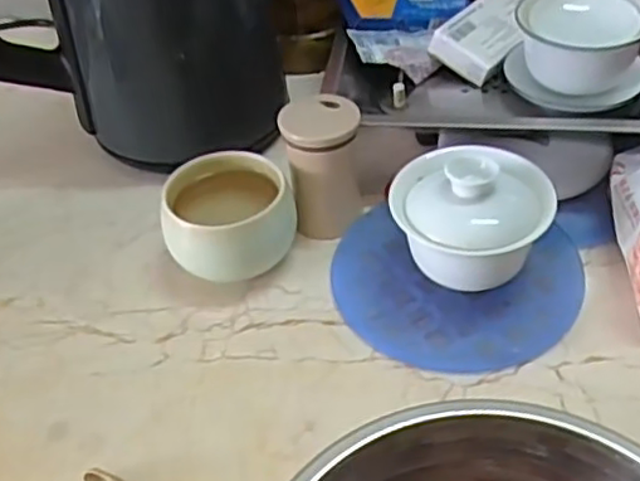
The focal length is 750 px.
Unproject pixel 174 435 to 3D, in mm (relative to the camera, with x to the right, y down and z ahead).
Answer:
(-78, 103, 403)

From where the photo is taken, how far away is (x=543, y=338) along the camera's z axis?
0.430 meters

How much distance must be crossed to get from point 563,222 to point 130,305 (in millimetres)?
287

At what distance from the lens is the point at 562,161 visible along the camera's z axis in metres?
0.526

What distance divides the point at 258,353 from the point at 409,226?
0.377 ft

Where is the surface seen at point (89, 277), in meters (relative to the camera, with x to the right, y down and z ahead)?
(-0.152, 0.024, 0.501)

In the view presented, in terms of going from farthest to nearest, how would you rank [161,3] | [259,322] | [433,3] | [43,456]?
1. [433,3]
2. [161,3]
3. [259,322]
4. [43,456]

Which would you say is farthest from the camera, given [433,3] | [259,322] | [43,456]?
[433,3]

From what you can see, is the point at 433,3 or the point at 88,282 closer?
the point at 88,282

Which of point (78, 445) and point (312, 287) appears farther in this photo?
point (312, 287)

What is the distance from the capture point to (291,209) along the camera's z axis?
1.542 feet

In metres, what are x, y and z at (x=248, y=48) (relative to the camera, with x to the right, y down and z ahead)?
(-0.051, -0.137, 0.541)

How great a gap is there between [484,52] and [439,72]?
1.65 inches

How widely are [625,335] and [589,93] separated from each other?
17.3 cm

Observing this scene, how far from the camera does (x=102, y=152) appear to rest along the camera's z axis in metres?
0.593

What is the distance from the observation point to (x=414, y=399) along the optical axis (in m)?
0.410

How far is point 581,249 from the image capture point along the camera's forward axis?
482 millimetres

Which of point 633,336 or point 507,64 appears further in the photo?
point 507,64

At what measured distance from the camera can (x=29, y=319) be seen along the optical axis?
18.76 inches

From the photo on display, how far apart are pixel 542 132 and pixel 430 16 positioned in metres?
0.134

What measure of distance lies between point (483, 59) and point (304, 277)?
0.209 m

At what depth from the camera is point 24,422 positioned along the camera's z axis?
1.366ft

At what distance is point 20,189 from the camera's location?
579 millimetres
